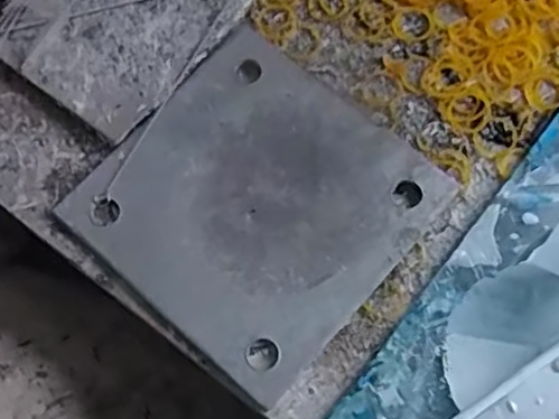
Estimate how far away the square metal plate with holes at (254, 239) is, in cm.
44.5
